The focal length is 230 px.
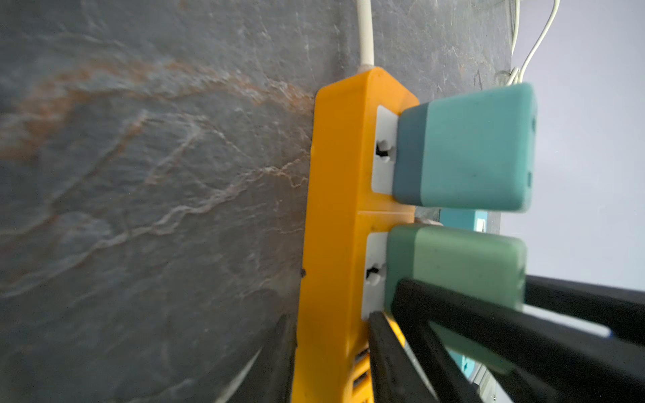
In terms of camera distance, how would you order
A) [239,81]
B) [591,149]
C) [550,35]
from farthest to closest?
[550,35] > [591,149] > [239,81]

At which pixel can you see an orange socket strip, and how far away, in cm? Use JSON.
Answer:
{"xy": [335, 209], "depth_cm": 9.6}

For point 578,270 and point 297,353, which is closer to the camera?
point 297,353

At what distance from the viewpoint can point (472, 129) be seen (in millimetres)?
80

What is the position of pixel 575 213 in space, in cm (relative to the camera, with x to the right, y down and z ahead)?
(48.6, 2.8, 44.2)

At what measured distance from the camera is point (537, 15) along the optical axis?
494 millimetres

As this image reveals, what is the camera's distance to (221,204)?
0.082 m

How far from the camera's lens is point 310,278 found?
103 millimetres

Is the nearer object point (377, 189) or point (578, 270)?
point (377, 189)

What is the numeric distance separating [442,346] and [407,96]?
98 millimetres

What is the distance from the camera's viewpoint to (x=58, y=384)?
57 millimetres

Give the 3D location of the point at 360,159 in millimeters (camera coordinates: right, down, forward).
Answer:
(13, -14, 89)

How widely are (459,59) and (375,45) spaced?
162 millimetres

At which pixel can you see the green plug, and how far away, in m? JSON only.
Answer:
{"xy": [464, 269], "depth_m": 0.081}

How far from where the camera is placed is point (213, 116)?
0.257ft

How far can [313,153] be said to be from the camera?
0.107m

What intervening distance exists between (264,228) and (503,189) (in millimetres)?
87

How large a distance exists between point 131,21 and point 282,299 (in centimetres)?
10.3

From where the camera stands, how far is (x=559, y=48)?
472 millimetres
